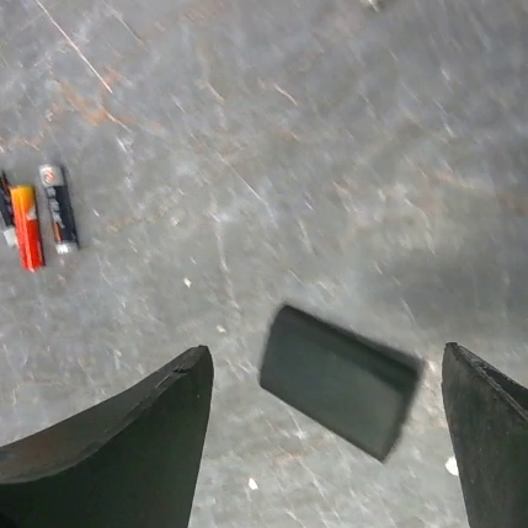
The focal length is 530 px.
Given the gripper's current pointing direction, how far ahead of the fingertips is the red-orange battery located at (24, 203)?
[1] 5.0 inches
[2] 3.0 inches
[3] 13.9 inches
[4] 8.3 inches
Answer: [1] 5.0 inches
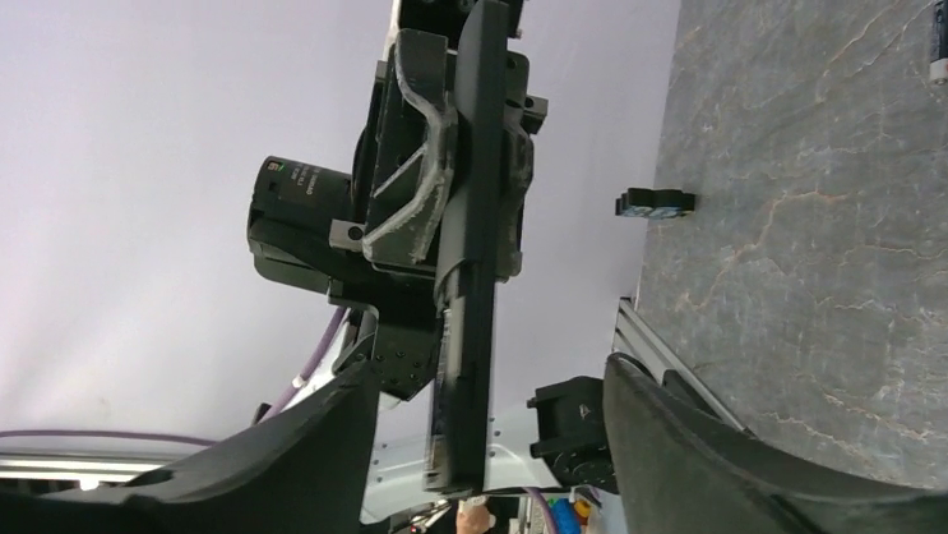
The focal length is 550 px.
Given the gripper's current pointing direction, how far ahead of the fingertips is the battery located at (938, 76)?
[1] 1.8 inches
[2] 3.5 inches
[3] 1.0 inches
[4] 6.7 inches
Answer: [4] 6.7 inches
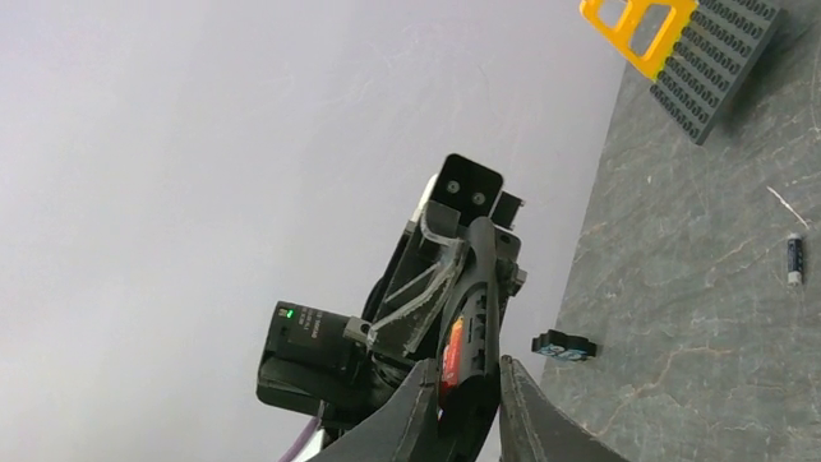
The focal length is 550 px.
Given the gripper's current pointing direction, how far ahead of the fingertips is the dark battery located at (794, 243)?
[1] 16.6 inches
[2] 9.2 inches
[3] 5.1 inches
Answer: [2] 9.2 inches
